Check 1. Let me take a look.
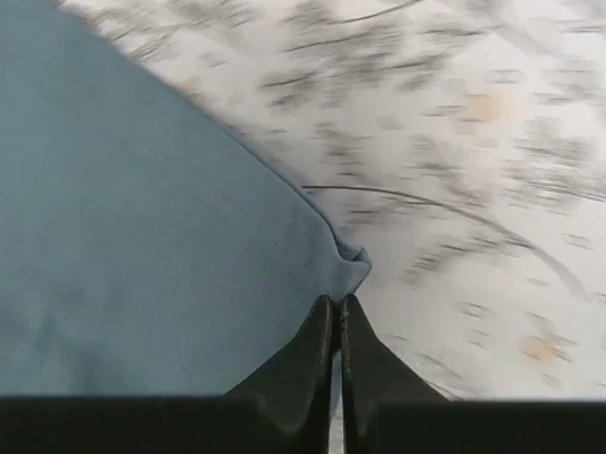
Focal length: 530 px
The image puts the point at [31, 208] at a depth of 178 millimetres.
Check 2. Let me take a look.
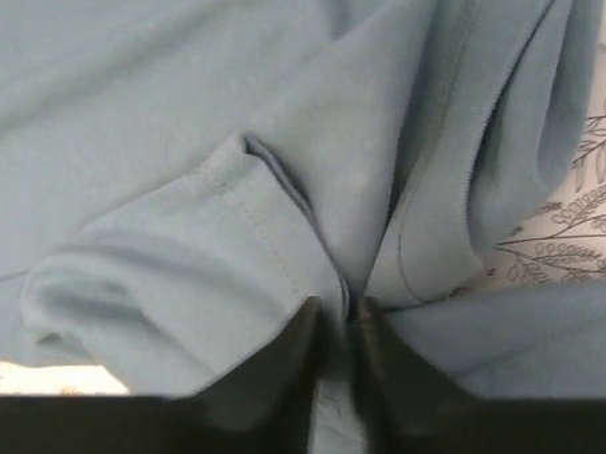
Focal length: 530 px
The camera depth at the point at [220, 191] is 168 millimetres.
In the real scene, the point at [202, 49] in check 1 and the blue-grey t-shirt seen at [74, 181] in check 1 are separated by 59 millimetres, point to point.
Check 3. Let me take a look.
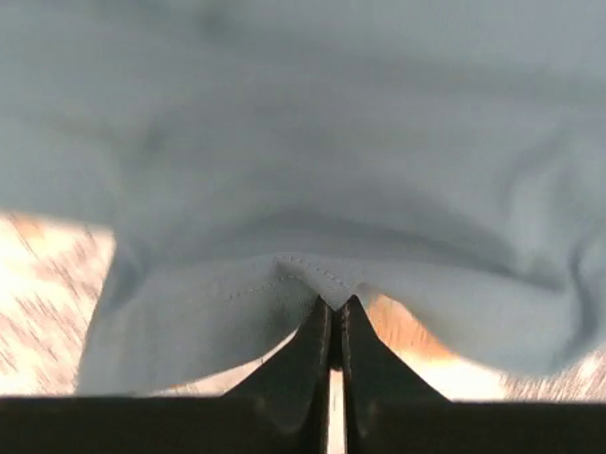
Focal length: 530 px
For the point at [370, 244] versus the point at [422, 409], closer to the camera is the point at [422, 409].
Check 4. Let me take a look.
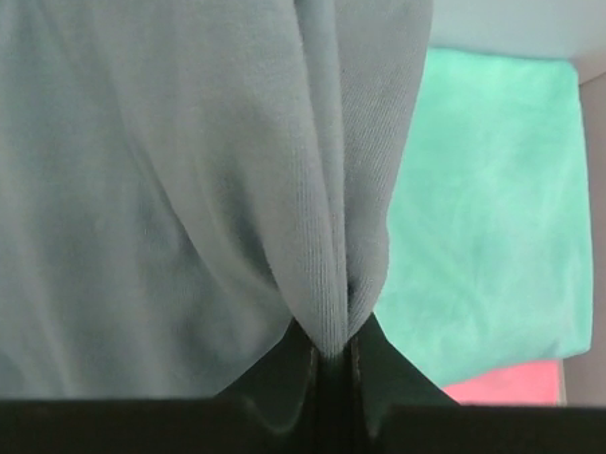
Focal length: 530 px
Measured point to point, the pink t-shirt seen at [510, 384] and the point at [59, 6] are 299 millimetres apart.
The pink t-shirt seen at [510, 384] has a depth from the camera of 313 millimetres.
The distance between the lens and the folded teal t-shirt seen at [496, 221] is 296 millimetres.
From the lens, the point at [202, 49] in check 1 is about 162 millimetres away.
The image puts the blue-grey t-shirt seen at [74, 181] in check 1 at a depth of 174 millimetres.
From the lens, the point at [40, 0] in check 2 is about 208 millimetres away.
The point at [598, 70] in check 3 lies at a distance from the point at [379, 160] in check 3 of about 98 millimetres.
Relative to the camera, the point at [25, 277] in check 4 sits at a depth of 181 millimetres.
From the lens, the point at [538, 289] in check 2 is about 146 millimetres away.
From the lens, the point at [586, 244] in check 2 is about 148 millimetres away.
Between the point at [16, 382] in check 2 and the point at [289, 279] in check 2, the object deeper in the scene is the point at [16, 382] in check 2.
